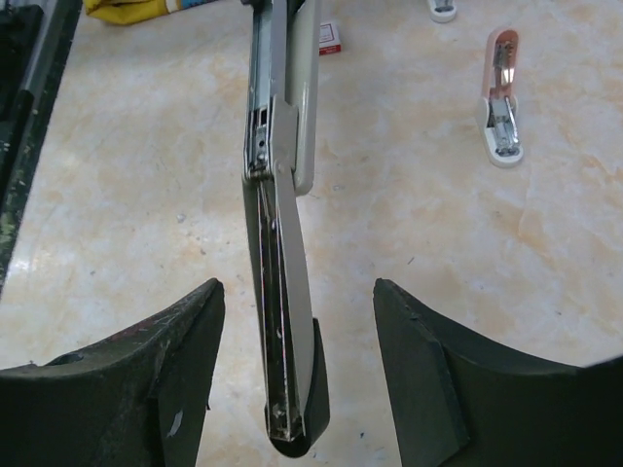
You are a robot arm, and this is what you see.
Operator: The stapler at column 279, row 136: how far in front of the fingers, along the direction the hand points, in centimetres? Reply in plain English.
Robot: For the fingertips to be even with the stapler at column 279, row 136, the arm must advance 8 centimetres.
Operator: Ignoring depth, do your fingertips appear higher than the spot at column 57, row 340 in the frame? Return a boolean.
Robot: True.
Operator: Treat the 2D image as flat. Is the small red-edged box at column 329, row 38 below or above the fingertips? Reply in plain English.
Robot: The small red-edged box at column 329, row 38 appears above the fingertips in the 2D image.
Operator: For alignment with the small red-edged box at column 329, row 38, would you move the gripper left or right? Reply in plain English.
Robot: Compared with the jaws, the small red-edged box at column 329, row 38 is off to the right.
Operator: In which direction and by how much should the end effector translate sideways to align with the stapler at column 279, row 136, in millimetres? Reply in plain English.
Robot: In the left-right direction, the stapler at column 279, row 136 is displaced from the claw by 12 millimetres left.
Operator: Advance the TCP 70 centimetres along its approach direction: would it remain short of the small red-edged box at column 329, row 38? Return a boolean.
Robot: False
